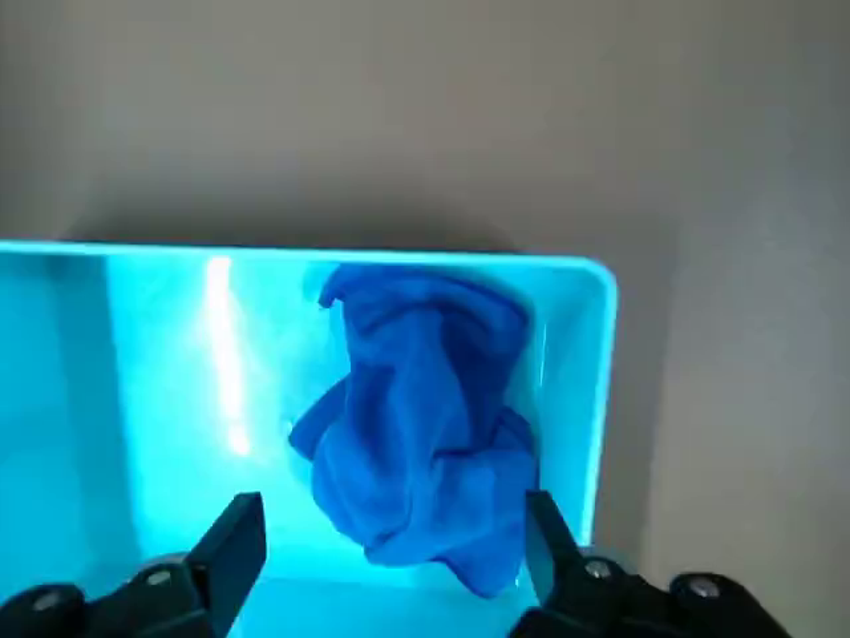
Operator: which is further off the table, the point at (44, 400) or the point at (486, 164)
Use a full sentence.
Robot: The one that's higher is the point at (44, 400).
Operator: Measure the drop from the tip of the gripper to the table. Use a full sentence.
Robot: To bring its tips level with the table, the hand must descend 6.2 inches.
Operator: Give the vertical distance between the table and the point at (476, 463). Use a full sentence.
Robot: The point at (476, 463) is 2.3 inches above the table.
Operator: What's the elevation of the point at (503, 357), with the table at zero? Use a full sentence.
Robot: The point at (503, 357) is 0.8 inches above the table.
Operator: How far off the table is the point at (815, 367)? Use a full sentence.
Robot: Relative to the table, the height of the point at (815, 367) is 0.0 inches.
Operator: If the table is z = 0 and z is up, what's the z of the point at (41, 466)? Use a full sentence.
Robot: The point at (41, 466) is 1.5 inches above the table.
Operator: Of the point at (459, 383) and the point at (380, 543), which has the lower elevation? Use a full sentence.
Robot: Of the point at (459, 383) and the point at (380, 543), the point at (459, 383) is lower.
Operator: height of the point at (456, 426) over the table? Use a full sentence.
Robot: The point at (456, 426) is 2.2 inches above the table.
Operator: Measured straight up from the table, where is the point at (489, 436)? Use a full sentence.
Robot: Measured up from the table, the point at (489, 436) is at 1.6 inches.
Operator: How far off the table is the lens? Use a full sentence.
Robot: The camera is 11.7 inches above the table.
